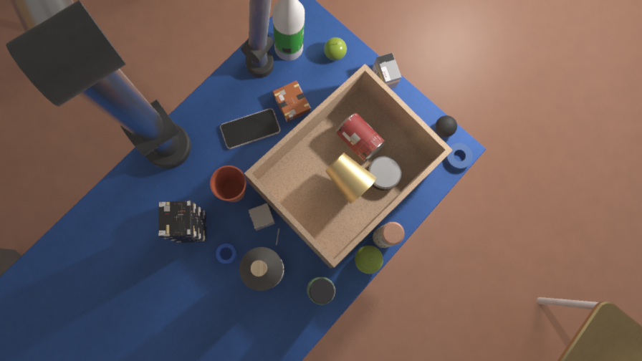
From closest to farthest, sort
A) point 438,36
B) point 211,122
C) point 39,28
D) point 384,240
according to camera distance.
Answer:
point 39,28
point 384,240
point 211,122
point 438,36

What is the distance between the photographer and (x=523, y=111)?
91.10 inches

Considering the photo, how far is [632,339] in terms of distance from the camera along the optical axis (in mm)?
1694

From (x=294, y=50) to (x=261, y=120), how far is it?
200mm

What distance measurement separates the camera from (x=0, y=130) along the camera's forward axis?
2.159 metres

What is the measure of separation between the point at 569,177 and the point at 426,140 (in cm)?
131.0

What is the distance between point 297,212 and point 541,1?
183.7cm

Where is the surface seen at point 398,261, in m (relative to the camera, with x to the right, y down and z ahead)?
(0.329, 0.341, 2.156)

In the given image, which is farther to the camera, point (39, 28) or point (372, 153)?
point (372, 153)

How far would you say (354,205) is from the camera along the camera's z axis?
1305mm

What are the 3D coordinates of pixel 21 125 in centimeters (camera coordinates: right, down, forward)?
(-127.6, -23.3, 216.8)

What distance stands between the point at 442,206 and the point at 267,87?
45.11 inches

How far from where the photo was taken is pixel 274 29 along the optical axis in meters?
1.239

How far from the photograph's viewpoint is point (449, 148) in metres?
1.225

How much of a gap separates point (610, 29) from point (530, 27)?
1.282 ft

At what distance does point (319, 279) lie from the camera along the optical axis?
3.776 feet

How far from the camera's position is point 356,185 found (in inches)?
47.76

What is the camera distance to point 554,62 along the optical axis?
2368 mm

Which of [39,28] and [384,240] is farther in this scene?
[384,240]

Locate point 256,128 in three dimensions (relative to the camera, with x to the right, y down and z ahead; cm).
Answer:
(-16.6, -13.5, 132.2)

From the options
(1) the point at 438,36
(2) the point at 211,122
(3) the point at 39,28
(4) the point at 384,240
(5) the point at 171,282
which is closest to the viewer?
(3) the point at 39,28

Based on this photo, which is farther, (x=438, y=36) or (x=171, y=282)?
(x=438, y=36)

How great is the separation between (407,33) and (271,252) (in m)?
1.633
